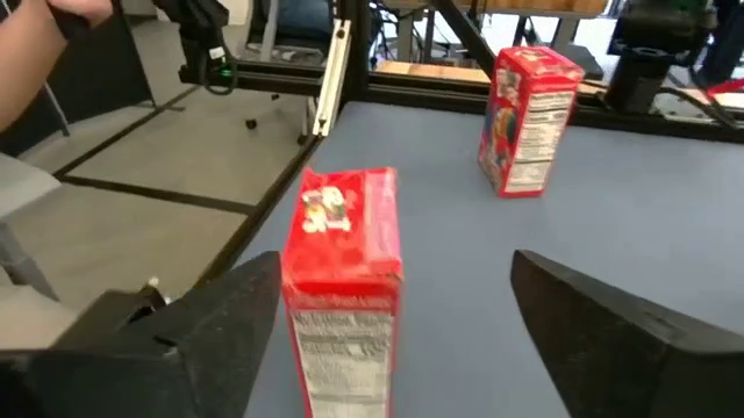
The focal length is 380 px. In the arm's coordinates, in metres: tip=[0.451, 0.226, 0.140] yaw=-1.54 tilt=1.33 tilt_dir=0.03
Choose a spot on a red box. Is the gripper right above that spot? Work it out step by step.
Red box: pixel (538, 79)
Spot straight below the gripper: below the picture
Gap right in the picture ≈ 0.119 m
Gap up in the picture ≈ 0.212 m
Picture right, in the arm's axes = (cos(yaw), sin(yaw)) = (cos(-1.54), sin(-1.54)) = (0.031, -1.000)
Picture up, in the arm's axes = (-sin(yaw), cos(yaw)) = (1.000, 0.031)
Move = gap right * picture right + gap up * picture up = 0.119 * (0.031, -1.000) + 0.212 * (1.000, 0.031) = (0.216, -0.112) m
Goal = tip + move = (0.451, 0.226) + (0.216, -0.112) = (0.667, 0.114) m
Distance to move = sqrt(0.216^2 + (-0.112)^2) = 0.243 m
Lined up (within 0.02 m)? 0.243 >= 0.02, so no
